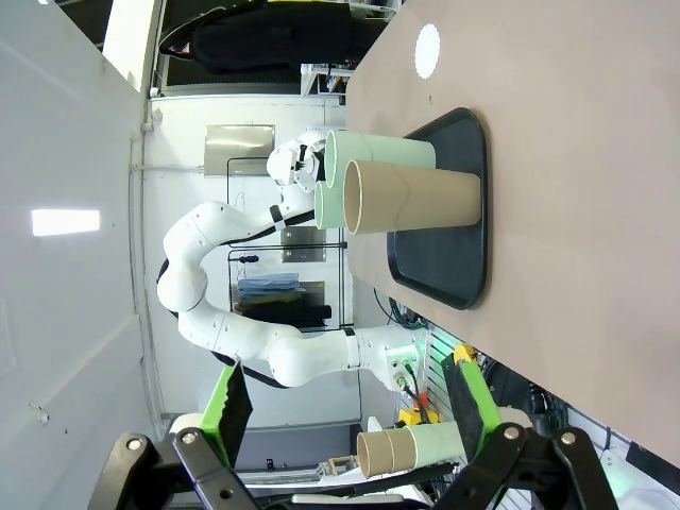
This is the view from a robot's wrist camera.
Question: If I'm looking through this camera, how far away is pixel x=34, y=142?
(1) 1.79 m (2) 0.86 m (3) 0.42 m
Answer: 1

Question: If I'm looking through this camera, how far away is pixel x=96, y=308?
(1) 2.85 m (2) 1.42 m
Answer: 1

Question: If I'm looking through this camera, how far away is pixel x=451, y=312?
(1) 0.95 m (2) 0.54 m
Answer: 2

